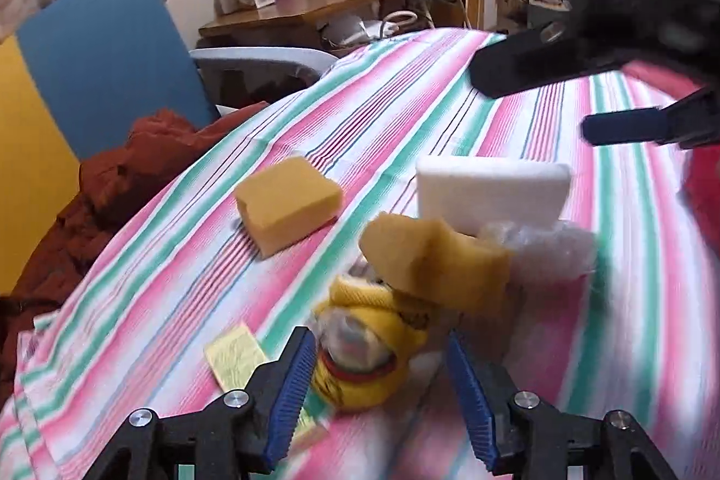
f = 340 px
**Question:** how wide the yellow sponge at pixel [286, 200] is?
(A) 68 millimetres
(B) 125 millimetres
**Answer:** A

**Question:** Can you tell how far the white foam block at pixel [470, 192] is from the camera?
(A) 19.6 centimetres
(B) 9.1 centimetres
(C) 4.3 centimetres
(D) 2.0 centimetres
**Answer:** A

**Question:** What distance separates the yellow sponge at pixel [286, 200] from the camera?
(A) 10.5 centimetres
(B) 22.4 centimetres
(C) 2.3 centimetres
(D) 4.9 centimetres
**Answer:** B

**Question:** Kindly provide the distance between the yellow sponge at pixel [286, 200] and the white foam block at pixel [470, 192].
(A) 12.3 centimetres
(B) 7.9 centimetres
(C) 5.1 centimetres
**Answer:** A

